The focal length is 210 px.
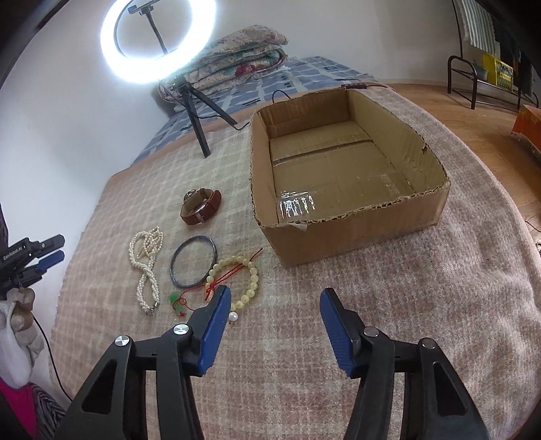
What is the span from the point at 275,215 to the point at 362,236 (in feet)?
0.31

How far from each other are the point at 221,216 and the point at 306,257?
13.5 cm

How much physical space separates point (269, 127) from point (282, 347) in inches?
12.80

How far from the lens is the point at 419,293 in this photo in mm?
137

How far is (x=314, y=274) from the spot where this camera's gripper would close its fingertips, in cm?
6.7

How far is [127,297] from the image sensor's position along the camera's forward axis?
0.792 ft

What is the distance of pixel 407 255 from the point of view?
0.16 m

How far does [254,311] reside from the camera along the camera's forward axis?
0.593ft

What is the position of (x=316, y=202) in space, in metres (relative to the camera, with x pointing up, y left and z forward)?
(0.035, -0.048, 0.218)

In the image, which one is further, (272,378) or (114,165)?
(114,165)

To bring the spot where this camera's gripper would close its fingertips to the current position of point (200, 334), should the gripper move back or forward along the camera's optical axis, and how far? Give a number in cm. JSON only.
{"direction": "back", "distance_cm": 5.6}

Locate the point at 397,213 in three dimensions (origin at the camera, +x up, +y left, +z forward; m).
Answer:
(0.016, -0.091, 0.131)

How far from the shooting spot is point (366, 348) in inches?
2.65

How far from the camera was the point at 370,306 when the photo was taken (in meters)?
0.15

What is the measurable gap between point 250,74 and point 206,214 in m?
1.04

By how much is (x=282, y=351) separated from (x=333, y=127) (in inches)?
12.82

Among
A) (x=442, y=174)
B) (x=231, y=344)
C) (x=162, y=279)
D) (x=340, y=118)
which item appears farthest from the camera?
(x=340, y=118)

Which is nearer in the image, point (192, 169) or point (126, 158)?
point (192, 169)

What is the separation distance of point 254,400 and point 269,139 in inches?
14.37

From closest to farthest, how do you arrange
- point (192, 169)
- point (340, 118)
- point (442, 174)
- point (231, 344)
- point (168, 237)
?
point (442, 174)
point (231, 344)
point (168, 237)
point (340, 118)
point (192, 169)

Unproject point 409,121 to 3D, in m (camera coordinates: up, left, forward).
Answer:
(0.200, -0.240, 0.266)

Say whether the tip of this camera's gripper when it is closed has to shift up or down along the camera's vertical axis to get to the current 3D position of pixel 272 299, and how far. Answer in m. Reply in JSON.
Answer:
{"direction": "down", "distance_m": 0.021}

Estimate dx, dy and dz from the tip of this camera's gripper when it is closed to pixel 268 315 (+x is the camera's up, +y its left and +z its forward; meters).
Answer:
(-0.034, 0.004, 0.044)

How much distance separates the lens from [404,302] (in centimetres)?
13.9

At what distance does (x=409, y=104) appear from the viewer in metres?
0.30

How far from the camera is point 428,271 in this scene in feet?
0.47

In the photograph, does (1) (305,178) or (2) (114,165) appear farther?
(2) (114,165)
